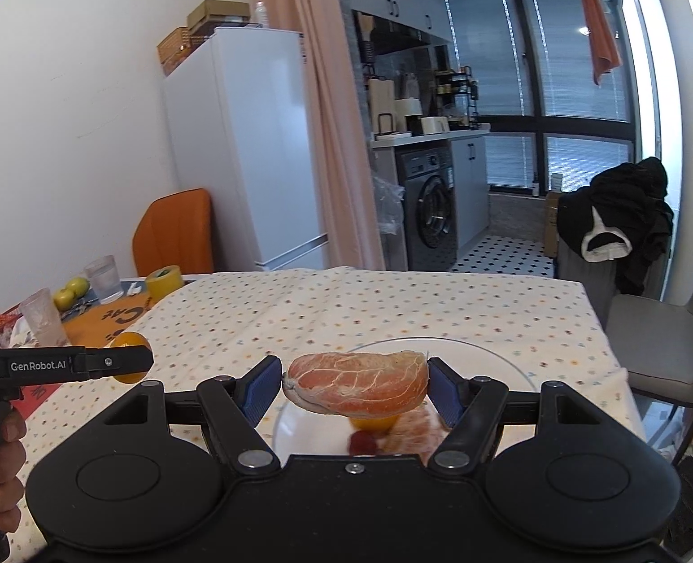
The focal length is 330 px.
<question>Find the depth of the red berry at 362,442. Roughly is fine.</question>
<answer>233 millimetres</answer>
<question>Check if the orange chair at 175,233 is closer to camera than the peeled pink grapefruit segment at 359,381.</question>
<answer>no</answer>
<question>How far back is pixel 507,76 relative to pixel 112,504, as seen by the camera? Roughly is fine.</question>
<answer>2052 millimetres</answer>
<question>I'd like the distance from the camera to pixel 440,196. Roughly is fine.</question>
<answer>1915 millimetres</answer>
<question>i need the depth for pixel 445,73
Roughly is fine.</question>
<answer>2309 millimetres</answer>
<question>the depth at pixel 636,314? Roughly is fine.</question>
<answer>736 millimetres</answer>
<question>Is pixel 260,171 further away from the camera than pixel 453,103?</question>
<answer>no</answer>
